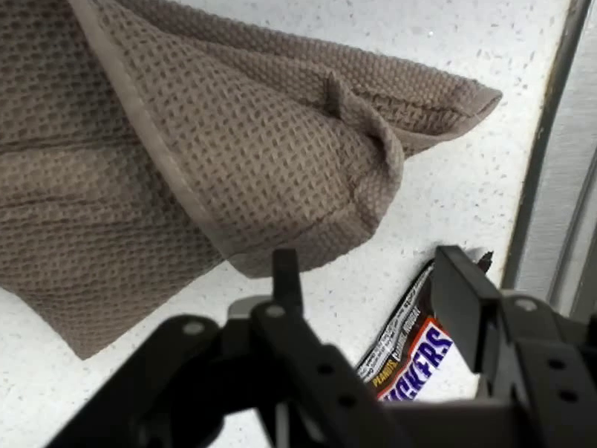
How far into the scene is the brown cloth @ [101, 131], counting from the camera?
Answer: Its depth is about 21.5 centimeters.
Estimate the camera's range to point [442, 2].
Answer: Close to 22.4 centimeters.
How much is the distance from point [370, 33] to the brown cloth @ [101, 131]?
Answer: ~11.8 centimeters
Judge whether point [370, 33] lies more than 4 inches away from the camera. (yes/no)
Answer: yes
